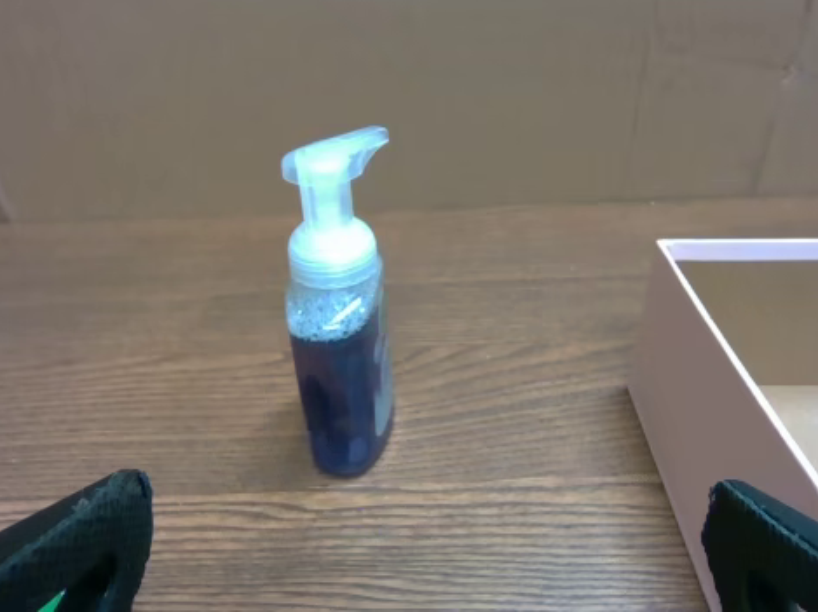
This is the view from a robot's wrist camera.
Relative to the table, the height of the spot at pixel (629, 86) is 11.9 centimetres.
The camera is 23.9 centimetres above the table.
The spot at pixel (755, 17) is 17.9 centimetres above the table.
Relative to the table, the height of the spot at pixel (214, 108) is 11.2 centimetres.
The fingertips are 16.0 centimetres off the table.
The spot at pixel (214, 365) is 0.0 centimetres above the table.
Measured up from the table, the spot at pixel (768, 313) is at 5.3 centimetres.
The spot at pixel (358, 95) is 11.9 centimetres above the table.
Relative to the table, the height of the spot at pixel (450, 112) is 9.9 centimetres.
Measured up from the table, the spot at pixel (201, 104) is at 11.7 centimetres.
